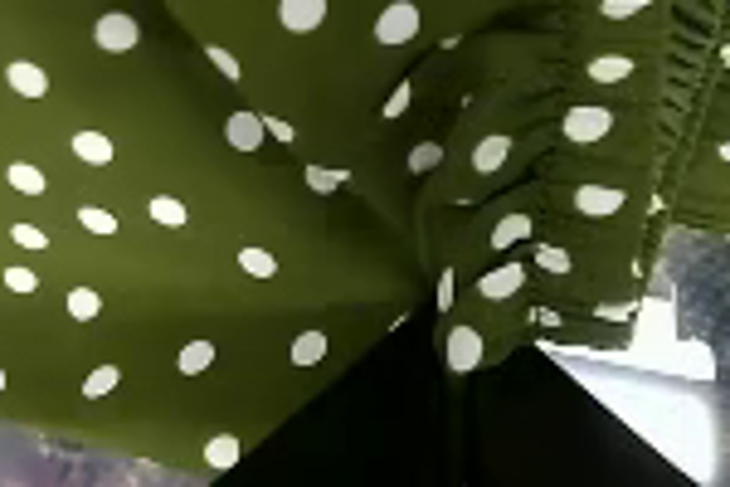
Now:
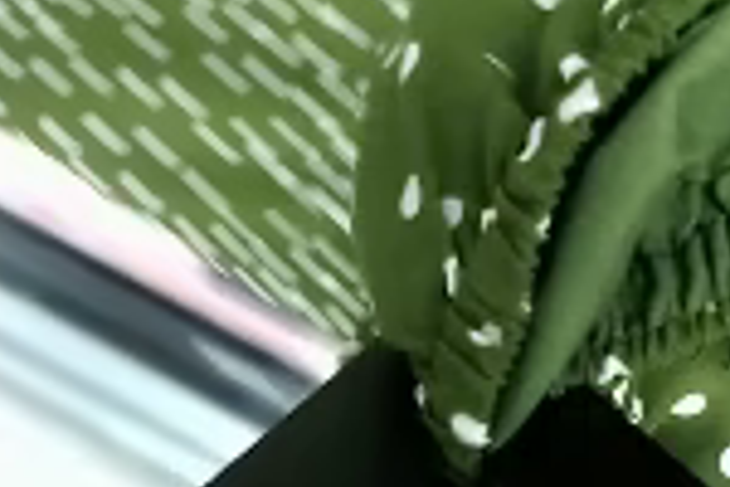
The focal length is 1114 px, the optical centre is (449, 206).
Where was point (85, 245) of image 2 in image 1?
out of view
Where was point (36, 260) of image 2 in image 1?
out of view
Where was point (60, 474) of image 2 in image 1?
out of view
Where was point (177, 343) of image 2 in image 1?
out of view
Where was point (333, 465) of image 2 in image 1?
on the gripper
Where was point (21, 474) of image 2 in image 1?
out of view
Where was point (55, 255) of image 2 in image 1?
out of view
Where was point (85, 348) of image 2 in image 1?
out of view
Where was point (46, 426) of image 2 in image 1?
out of view
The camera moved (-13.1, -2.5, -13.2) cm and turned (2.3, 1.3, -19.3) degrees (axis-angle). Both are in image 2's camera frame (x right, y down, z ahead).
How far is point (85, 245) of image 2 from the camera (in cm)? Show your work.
Match in image 1: out of view, so can't triangulate
Depth ≈ 44.5 cm
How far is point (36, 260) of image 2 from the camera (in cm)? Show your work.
Match in image 1: out of view, so can't triangulate
Depth ≈ 45.3 cm
